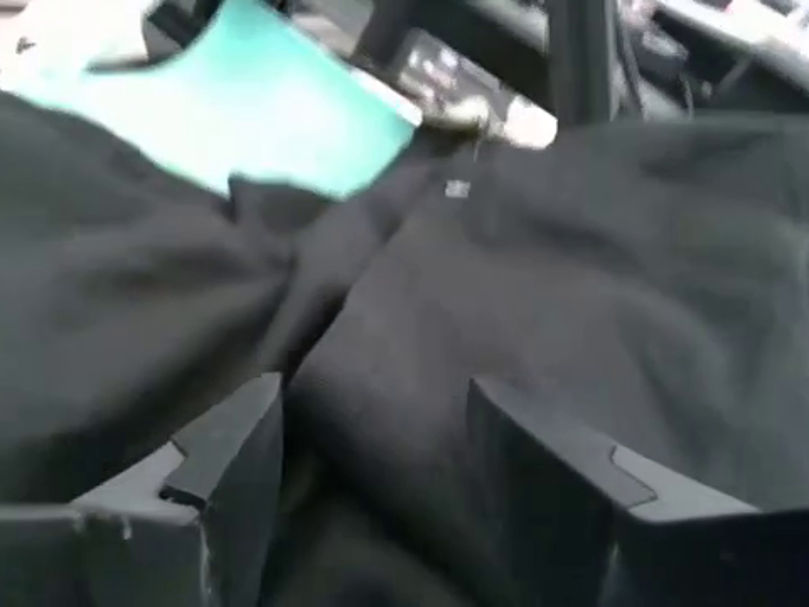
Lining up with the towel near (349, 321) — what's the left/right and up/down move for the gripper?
0.5 centimeters to the left / 0.5 centimeters up

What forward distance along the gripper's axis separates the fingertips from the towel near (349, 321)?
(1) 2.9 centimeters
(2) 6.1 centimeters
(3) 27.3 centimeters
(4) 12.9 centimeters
1

